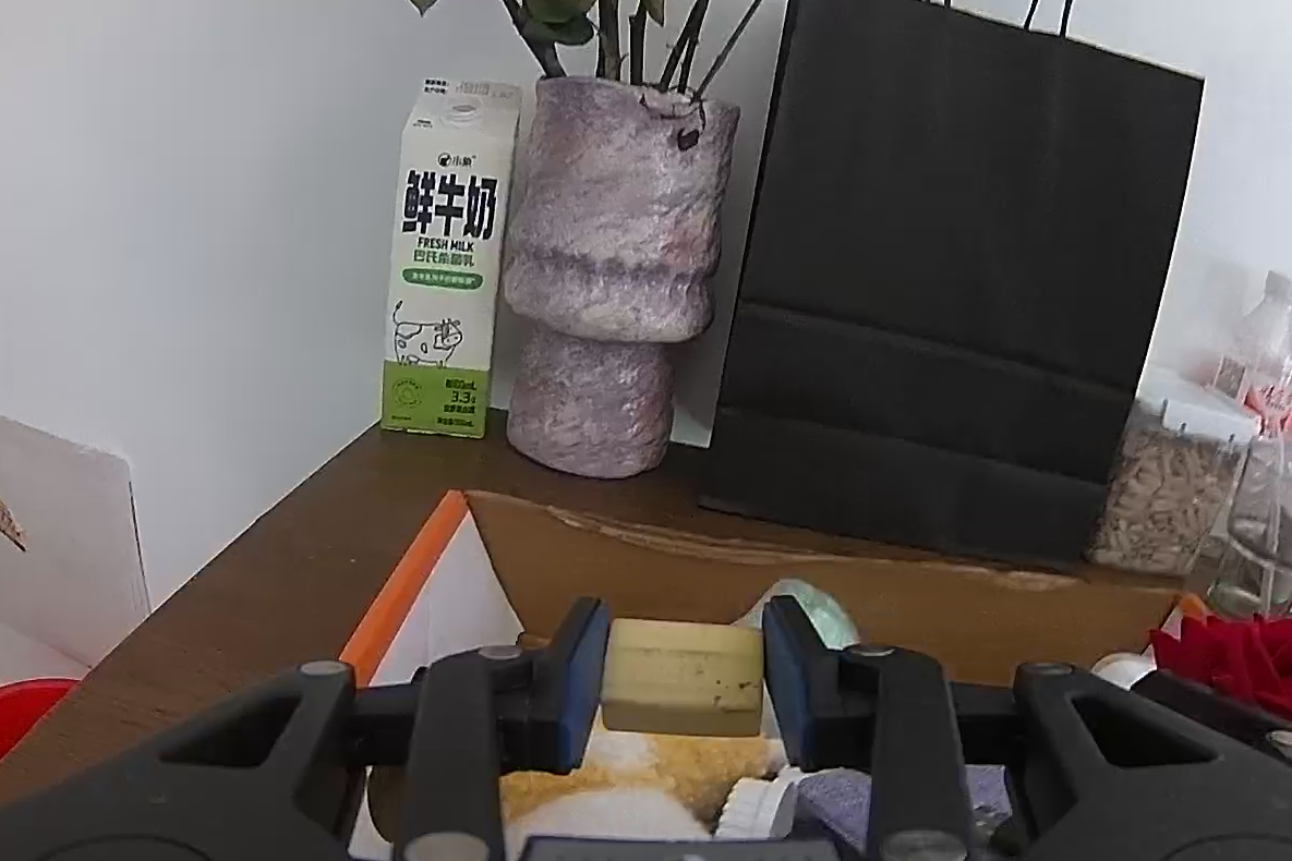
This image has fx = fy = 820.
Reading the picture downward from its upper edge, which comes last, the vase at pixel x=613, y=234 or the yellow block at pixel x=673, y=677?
the yellow block
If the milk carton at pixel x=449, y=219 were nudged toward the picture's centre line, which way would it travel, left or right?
right
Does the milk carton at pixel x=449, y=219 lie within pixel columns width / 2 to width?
no
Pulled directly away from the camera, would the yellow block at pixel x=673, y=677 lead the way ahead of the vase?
no
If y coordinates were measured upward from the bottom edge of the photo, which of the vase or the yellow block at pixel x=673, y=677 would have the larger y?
the vase
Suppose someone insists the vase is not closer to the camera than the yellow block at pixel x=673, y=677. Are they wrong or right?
right
